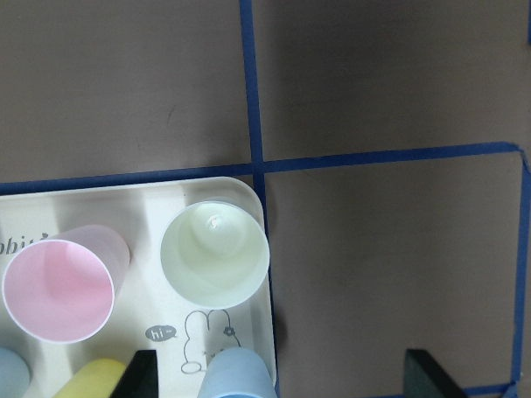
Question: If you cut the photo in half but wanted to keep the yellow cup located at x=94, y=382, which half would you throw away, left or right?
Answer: right

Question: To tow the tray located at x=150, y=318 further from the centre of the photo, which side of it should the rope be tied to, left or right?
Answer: left

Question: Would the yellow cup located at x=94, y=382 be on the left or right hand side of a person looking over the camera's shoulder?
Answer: left

